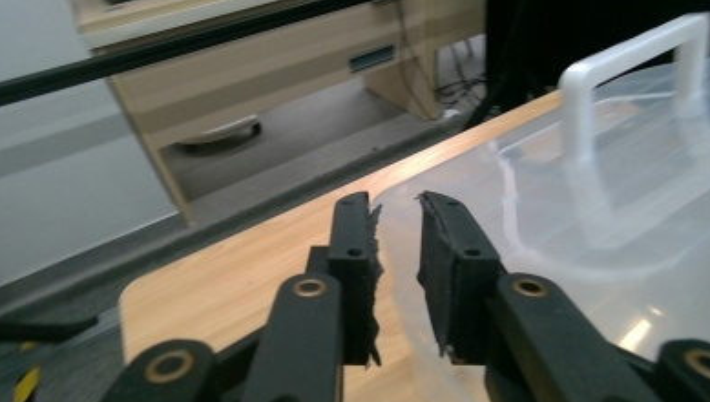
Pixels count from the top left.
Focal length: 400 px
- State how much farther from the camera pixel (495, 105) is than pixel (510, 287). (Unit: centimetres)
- 147 cm
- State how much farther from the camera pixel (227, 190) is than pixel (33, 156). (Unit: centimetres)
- 52 cm
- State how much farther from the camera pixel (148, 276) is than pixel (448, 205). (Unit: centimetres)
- 39 cm
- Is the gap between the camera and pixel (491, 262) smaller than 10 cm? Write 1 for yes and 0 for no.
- 1
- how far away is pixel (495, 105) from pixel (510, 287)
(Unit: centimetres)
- 161 cm
